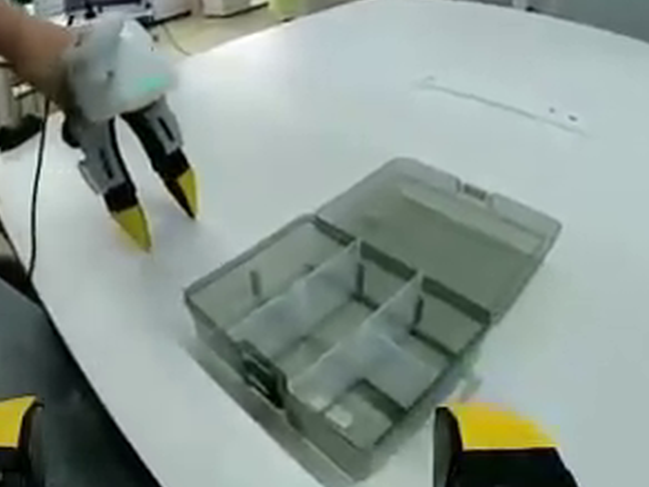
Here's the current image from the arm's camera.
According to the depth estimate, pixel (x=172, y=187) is 41.0 centimeters from the camera.
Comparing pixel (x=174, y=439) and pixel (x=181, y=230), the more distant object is pixel (x=181, y=230).
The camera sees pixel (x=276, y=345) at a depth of 30.3 centimeters.
